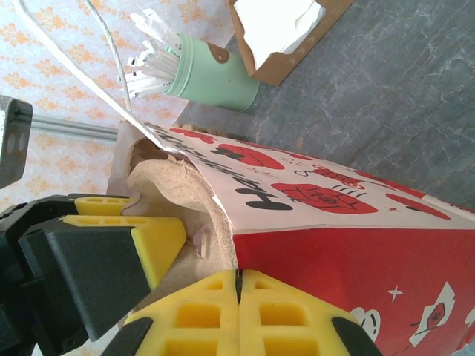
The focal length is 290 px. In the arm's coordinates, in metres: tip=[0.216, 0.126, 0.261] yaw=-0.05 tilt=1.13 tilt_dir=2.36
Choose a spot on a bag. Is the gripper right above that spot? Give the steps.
Bag: at (356, 245)
Spot straight below the gripper: (327, 274)
Offset right in the image ≈ 0.006 m
Offset up in the image ≈ 0.011 m
Image right, in the arm's axes = (cos(yaw), sin(yaw)) = (cos(-0.05), sin(-0.05)) = (0.999, -0.050)
Image up, in the arm's axes = (-sin(yaw), cos(yaw)) = (0.050, 0.999)
Move = offset right × image right + offset up × image up = 0.006 × (0.999, -0.050) + 0.011 × (0.050, 0.999) = (0.007, 0.011) m
Goal = tip + move = (0.216, 0.126) + (0.007, 0.011) = (0.223, 0.137) m
Distance to move = √(0.007² + 0.011²) = 0.013 m
Lined up (within 0.02 m)? 0.013 < 0.02, so yes
